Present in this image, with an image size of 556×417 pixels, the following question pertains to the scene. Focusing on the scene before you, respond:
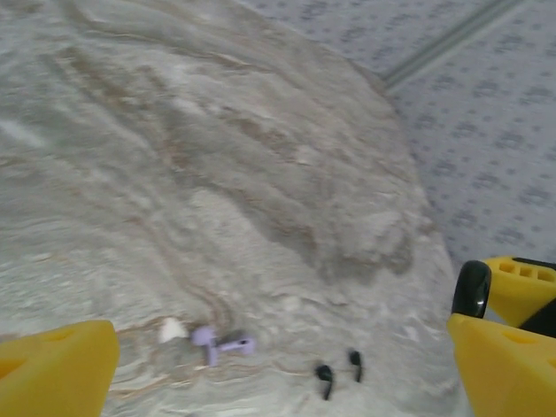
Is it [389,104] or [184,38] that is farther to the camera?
[389,104]

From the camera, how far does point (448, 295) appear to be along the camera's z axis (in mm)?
613

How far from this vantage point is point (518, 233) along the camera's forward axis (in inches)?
25.55

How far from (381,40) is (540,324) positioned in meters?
0.610

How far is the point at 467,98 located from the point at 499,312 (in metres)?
0.584

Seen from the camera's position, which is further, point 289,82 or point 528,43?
point 528,43

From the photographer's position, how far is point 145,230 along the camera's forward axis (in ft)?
0.923

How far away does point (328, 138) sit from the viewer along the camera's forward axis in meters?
0.524

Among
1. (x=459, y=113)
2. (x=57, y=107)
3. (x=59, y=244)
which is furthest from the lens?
(x=459, y=113)

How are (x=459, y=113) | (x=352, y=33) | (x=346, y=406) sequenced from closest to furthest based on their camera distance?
(x=346, y=406) → (x=352, y=33) → (x=459, y=113)

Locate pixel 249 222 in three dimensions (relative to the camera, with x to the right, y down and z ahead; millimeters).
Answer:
(-30, 15, 359)

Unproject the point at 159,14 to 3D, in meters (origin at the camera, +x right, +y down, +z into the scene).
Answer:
(-0.129, -0.212, 0.379)

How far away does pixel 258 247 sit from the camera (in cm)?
35.6

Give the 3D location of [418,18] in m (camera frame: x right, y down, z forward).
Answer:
(0.269, -0.364, 0.657)

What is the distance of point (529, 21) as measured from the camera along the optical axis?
2.084 ft

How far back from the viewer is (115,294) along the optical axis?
0.819ft

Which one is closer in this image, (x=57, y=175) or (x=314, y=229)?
(x=57, y=175)

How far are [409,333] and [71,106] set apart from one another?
0.484 meters

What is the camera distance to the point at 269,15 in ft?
1.831

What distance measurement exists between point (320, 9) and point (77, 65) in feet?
1.400

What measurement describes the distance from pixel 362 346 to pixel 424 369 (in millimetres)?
140

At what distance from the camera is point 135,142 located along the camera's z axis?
304 millimetres

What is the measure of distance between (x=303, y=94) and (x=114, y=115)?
299 millimetres
